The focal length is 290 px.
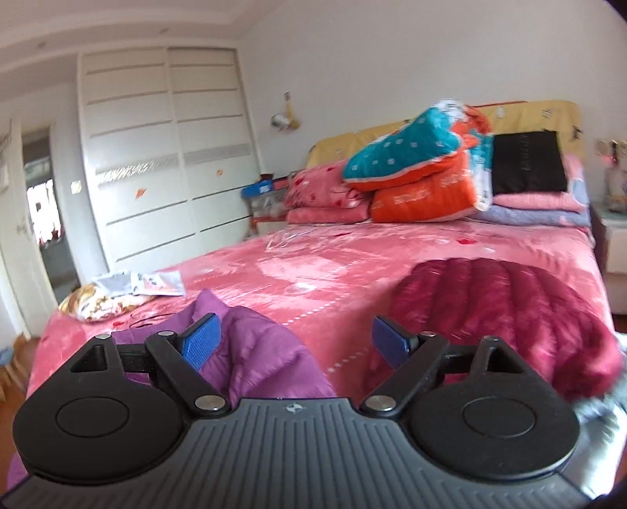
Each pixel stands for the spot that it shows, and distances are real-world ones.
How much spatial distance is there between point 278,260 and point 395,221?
568mm

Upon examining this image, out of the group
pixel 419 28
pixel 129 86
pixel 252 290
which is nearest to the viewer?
pixel 252 290

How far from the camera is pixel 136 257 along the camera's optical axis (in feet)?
6.350

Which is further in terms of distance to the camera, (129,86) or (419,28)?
(129,86)

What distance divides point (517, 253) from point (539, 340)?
641 mm

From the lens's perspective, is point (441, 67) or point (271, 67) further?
point (271, 67)

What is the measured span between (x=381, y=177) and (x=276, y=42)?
1.789 metres

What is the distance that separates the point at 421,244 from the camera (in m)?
0.907

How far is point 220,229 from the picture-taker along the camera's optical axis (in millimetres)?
2455

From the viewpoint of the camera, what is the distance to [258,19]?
192.8 centimetres

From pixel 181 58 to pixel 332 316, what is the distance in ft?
8.665

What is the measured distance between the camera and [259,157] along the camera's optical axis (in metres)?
2.620

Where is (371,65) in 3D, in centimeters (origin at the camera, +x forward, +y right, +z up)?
(154.1, 39.2, 124.1)

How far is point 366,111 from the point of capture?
1.712 meters

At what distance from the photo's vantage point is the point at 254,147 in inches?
102.81

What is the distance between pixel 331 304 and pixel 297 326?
0.106 meters

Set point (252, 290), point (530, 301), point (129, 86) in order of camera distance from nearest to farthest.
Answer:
1. point (530, 301)
2. point (252, 290)
3. point (129, 86)

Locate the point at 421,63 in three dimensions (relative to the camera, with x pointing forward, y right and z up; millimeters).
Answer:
(1322, 645, 1138)

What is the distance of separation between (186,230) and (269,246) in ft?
4.103

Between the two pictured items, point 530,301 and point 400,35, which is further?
point 400,35

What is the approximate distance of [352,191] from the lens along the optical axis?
1.375 meters

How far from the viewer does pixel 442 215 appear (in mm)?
1063

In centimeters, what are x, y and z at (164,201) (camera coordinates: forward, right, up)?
(207.2, -116.4, 45.5)
